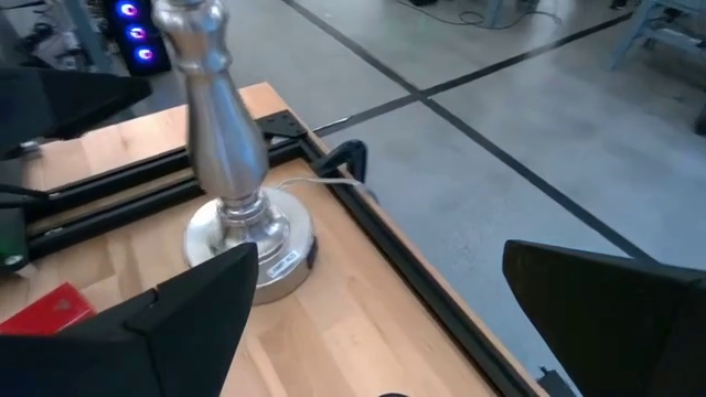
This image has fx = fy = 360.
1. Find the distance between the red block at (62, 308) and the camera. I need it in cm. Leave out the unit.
30.4
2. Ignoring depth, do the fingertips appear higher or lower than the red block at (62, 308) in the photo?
higher
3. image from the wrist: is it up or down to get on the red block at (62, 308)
down
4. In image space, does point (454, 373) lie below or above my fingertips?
below
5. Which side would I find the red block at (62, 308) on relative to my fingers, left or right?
left
